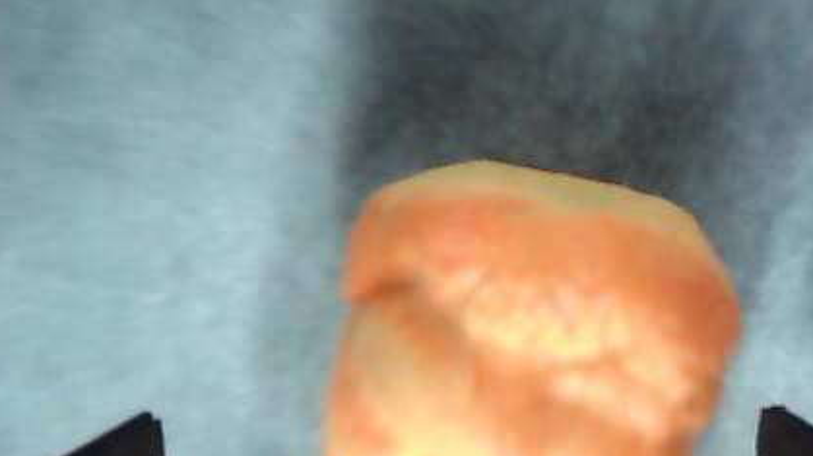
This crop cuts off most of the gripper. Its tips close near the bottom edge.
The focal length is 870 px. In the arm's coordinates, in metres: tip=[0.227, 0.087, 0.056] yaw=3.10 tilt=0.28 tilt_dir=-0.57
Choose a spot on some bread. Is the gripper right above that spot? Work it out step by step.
Bread: at (513, 425)
Where the gripper would land: (467, 438)
Error right in the image ≈ 0.010 m
Error up in the image ≈ 0.010 m
Image right, in the arm's axes = (cos(yaw), sin(yaw)) = (cos(3.10), sin(3.10)) = (-0.999, 0.042)
Image up, in the arm's axes = (-sin(yaw), cos(yaw)) = (-0.042, -0.999)
Move = error right · image right + error up · image up = 0.010 · (-0.999, 0.042) + 0.010 · (-0.042, -0.999) = (-0.010, -0.010) m
Goal = tip + move = (0.227, 0.087) + (-0.010, -0.010) = (0.217, 0.077) m
Distance to move = √((-0.010)² + (-0.010)²) = 0.014 m
Lined up (within 0.02 m)? 0.014 < 0.02, so yes
